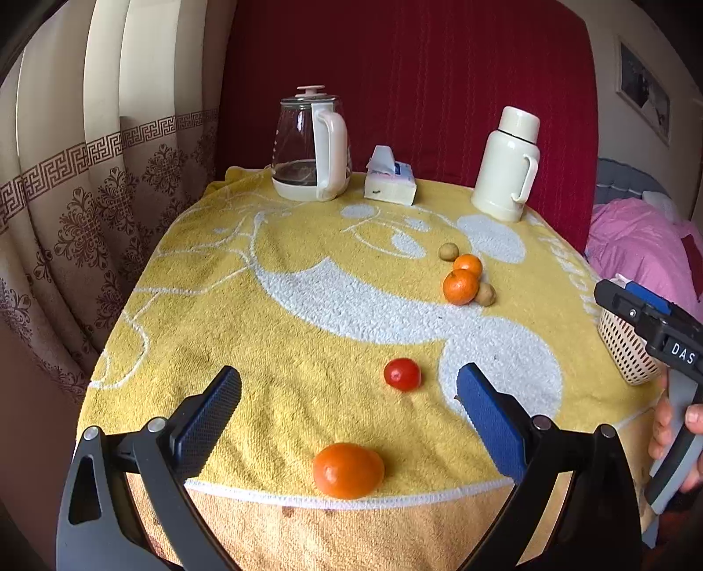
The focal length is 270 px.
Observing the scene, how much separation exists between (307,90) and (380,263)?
13.09 inches

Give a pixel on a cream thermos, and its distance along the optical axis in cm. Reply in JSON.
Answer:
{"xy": [507, 164], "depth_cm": 42.7}

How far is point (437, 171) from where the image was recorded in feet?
3.021

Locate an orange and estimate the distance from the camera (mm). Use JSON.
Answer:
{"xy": [347, 470], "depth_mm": 124}

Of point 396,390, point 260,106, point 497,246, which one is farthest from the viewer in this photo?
point 260,106

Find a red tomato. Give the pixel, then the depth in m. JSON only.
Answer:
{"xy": [402, 374], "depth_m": 0.192}

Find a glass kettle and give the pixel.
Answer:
[309,145]

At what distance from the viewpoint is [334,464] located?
0.417 ft

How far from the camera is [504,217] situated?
0.487 m

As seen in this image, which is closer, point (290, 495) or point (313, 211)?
point (290, 495)

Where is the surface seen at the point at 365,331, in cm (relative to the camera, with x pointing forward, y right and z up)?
(24.8, 1.6, -3.8)

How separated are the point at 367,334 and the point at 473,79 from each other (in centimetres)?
110.1

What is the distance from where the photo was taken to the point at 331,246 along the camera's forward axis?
0.348m

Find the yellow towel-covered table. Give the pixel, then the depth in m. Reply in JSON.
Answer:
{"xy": [307, 316], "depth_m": 0.255}

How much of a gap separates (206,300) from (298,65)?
3.199ft

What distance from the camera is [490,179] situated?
1.553 feet

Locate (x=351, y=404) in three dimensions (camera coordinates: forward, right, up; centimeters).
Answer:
(18.7, 0.2, -8.5)

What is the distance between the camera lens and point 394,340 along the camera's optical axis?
242 mm

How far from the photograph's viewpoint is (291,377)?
205mm

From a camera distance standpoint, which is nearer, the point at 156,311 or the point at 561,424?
the point at 561,424

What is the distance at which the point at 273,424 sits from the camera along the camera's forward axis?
170mm

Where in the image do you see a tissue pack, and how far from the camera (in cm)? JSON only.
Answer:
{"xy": [390, 182], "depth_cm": 45.4}

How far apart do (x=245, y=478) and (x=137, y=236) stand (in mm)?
546
